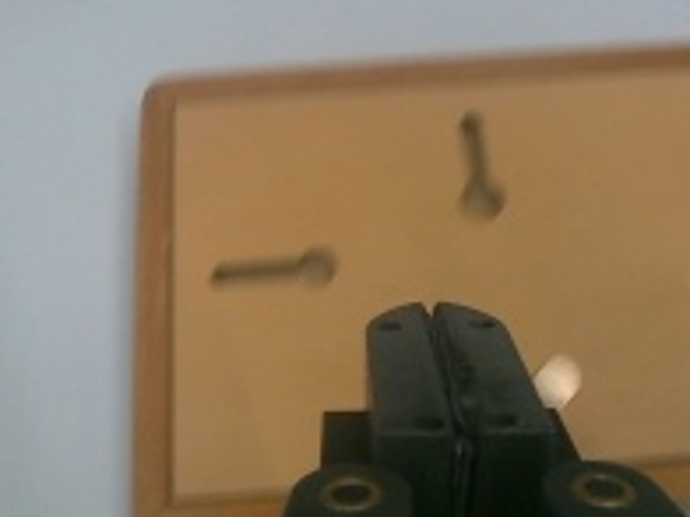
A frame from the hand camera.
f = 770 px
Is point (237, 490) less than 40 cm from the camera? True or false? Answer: true
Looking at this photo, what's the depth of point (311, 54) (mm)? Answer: 231 mm
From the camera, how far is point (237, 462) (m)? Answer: 0.173 m
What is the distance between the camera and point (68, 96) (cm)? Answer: 22.5 cm
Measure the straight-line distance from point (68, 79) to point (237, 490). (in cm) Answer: 13.1 cm
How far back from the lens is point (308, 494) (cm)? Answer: 7.0 cm
